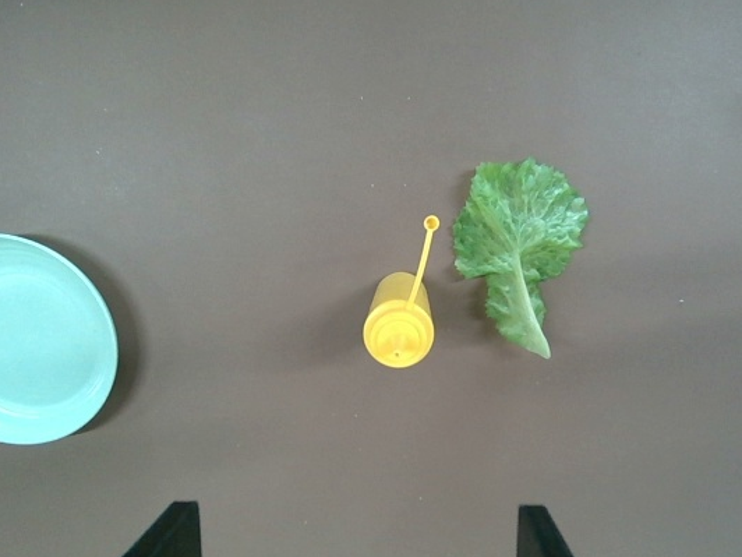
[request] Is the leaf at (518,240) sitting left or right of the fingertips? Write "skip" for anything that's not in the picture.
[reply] It's right for the leaf at (518,240).
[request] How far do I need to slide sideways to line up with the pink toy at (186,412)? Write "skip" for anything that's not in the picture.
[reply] skip
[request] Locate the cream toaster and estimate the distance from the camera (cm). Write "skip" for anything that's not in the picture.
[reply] skip
